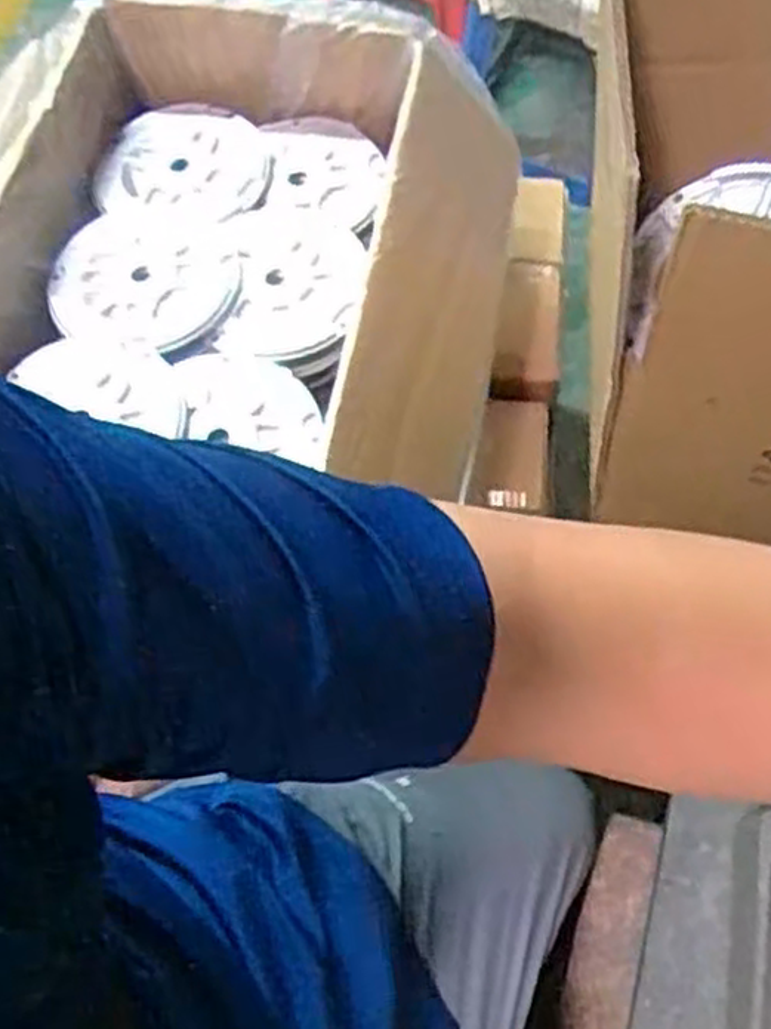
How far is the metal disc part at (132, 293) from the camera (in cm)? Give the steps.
Edge pixels: (48, 284), (241, 284)
Physical size ≈ 14.5 cm
Apparent size = 241 − 48 = 193 px
Focal length ≈ 1030 px
Depth = focal length × physical size / apparent size = 1030 × 14.5 / 193 = 77.4 cm
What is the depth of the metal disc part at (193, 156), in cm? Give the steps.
Edge pixels: (104, 156), (272, 169)
Physical size ≈ 13.4 cm
Apparent size = √((272 − 104)² + (169 − 156)²) = 169 px
Depth = focal length × physical size / apparent size = 1030 × 13.4 / 169 = 81.7 cm
